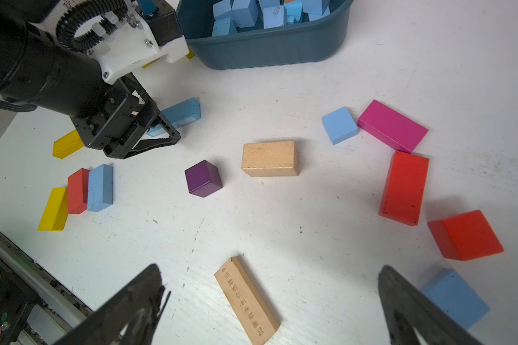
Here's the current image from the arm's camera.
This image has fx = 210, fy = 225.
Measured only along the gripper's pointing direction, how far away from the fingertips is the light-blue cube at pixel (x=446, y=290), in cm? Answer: 4.2 centimeters forward.
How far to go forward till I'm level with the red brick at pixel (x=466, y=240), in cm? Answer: 5.5 centimeters along the approach axis.
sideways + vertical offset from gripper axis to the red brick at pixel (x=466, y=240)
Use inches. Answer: The in-plane displacement from the gripper axis to the red brick at pixel (x=466, y=240) amounts to 5.9 inches to the right and 1.4 inches down.
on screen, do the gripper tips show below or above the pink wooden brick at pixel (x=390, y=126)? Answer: The gripper tips appear below the pink wooden brick at pixel (x=390, y=126) in the picture.
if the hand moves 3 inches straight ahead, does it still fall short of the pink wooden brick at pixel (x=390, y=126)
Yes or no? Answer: Yes
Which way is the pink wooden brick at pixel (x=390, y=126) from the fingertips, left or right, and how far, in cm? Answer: I'd say 12.3 centimeters to the right.
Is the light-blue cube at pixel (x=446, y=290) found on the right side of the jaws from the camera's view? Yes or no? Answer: Yes
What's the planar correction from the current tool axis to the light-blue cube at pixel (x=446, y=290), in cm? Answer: It's 13.8 centimeters to the right and 7.2 centimeters down.
